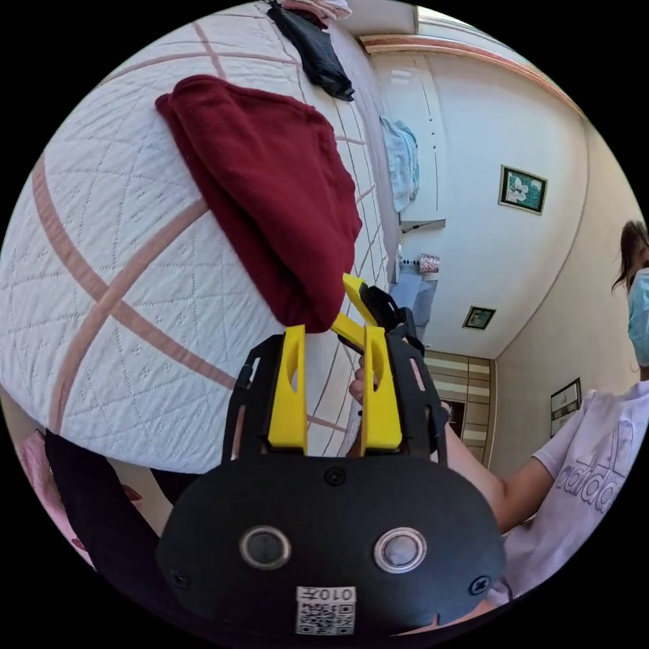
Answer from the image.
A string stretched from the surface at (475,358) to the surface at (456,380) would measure 67.4 cm.
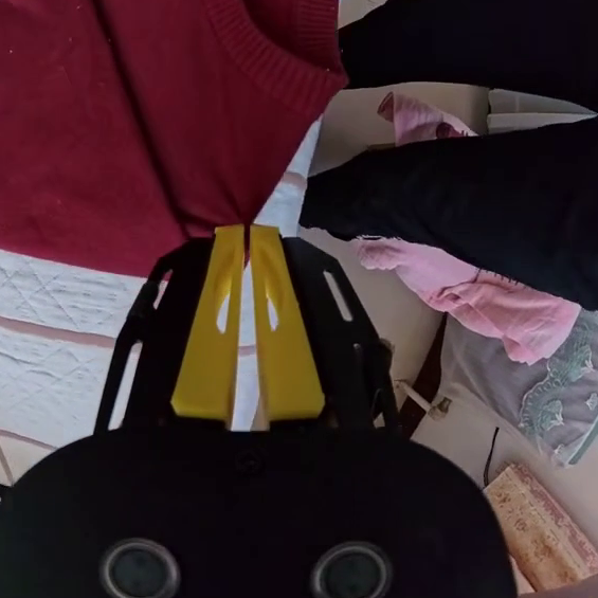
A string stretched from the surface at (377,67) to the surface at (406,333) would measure 108.2 cm.
